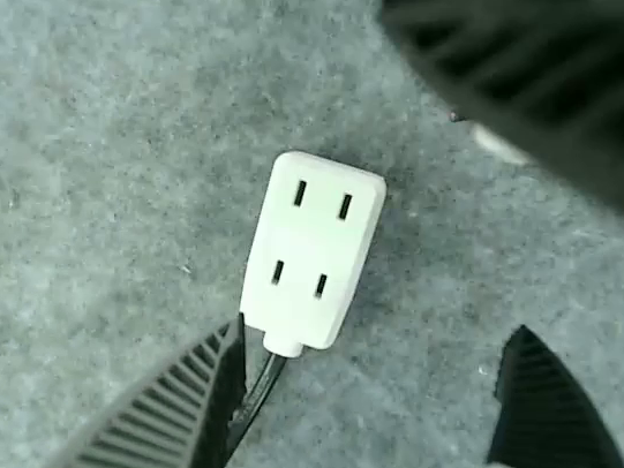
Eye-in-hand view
Prompt: Length of the straight line joining the grey worktop @ <79, 142> and the white outlet socket @ <314, 251>? (Unit: cm) Leave out the unit.
Response: 7.3

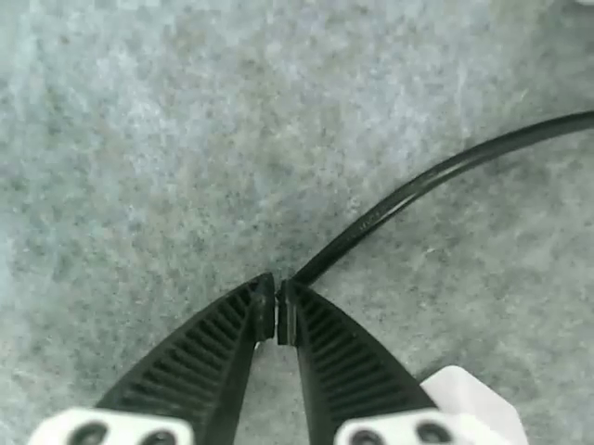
Prompt: Length of the straight line joining the surface at <523, 159> and the surface at <438, 209>? (Unit: cm) Leave out the unit.
Response: 2.7

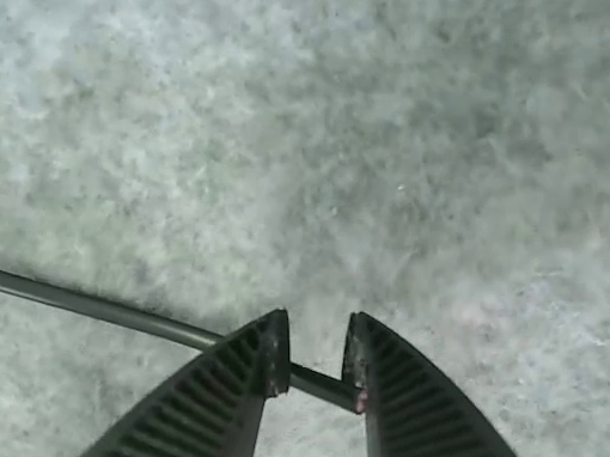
Prompt: Length of the straight line joining the surface at <159, 50> and the surface at <514, 16>? (Unit: cm) Leave out the unit.
Response: 7.8

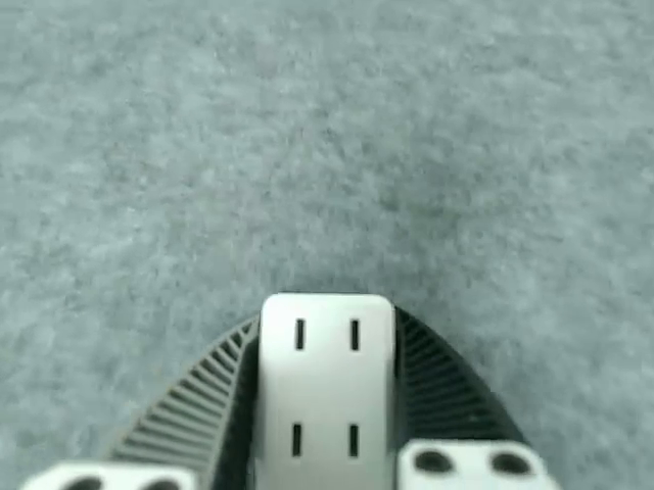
Prompt: Length of the straight line joining the surface at <561, 431> and the surface at <605, 361>? (Unit: cm) Leave out the unit.
Response: 2.4

